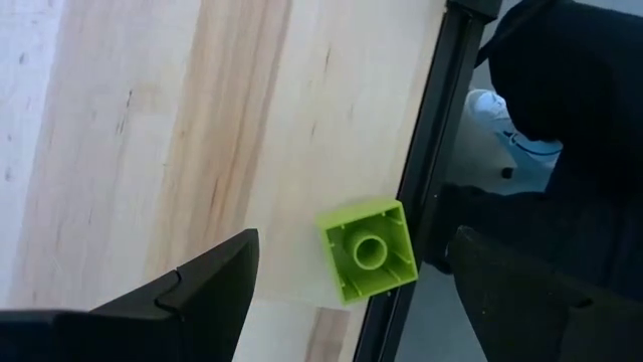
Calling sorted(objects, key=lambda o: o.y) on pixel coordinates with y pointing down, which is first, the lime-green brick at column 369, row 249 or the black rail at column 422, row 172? the black rail
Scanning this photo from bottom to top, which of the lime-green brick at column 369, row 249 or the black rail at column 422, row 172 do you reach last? the black rail
